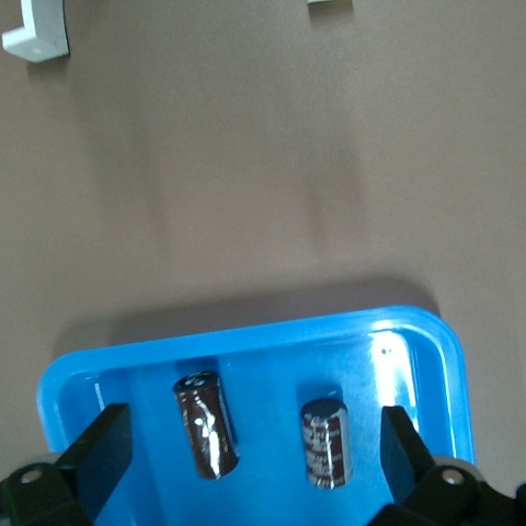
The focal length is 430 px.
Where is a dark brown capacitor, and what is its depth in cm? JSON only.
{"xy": [324, 416], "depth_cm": 25.6}
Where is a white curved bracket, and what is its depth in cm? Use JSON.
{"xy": [39, 41], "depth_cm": 23.9}
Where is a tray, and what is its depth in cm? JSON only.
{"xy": [373, 358], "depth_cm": 27.5}
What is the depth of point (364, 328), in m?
0.240
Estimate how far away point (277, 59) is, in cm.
24.9
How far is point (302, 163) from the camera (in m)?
0.259
